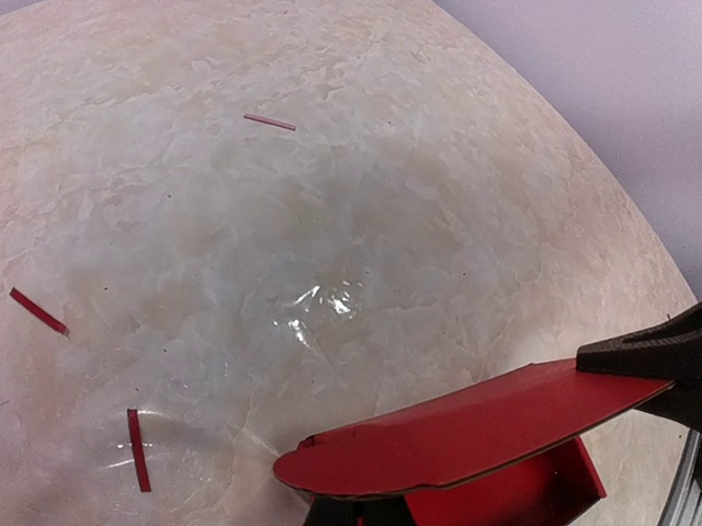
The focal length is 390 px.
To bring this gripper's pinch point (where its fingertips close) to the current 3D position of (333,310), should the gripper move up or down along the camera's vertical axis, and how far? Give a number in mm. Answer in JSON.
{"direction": "up", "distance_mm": 27}

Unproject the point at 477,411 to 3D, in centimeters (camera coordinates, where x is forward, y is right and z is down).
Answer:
(9.3, 3.3, 3.9)

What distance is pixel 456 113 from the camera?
12.78 inches

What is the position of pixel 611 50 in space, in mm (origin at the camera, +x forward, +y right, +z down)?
(385, 349, -287)

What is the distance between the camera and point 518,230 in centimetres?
27.5

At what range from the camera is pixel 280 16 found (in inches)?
12.35

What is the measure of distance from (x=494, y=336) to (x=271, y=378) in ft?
0.434

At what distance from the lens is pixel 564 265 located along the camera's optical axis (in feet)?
0.908

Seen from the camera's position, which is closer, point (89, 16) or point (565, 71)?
point (89, 16)

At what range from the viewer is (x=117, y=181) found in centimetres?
18.3

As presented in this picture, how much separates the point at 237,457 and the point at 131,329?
73mm

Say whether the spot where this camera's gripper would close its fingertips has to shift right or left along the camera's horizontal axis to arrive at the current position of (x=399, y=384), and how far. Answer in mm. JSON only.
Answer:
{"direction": "right", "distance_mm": 22}

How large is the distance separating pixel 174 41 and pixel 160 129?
4.25 inches

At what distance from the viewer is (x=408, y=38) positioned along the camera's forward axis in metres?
0.374

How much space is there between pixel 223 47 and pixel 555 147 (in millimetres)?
345

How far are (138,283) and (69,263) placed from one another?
1.55 inches

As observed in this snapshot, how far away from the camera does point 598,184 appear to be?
0.373 meters

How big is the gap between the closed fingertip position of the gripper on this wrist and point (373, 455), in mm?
17

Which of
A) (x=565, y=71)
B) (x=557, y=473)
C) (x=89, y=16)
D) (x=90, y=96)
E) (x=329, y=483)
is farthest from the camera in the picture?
(x=565, y=71)

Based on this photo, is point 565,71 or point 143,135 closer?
point 143,135

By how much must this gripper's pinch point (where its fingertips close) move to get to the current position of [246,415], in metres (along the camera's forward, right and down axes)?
(0.060, -0.047, 0.015)

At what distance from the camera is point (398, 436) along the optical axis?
3.46 inches

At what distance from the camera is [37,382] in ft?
0.409

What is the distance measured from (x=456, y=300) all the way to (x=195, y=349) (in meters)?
0.146

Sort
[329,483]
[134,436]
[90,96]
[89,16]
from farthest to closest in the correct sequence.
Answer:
[89,16] > [90,96] > [134,436] > [329,483]

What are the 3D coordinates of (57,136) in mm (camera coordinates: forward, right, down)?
(181, -181, -78)

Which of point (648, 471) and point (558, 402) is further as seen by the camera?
point (648, 471)
